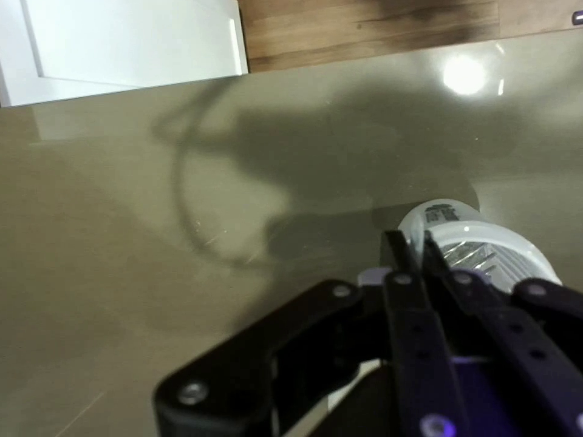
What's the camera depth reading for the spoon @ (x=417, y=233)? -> 16.0 centimetres
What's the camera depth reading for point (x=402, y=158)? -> 32.1 centimetres
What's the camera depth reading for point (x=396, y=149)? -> 32.1 centimetres
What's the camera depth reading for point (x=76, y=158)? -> 38.4 centimetres
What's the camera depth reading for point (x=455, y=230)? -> 19.7 centimetres
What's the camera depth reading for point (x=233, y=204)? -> 36.1 centimetres
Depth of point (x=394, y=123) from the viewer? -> 31.7 centimetres
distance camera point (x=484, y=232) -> 19.5 centimetres
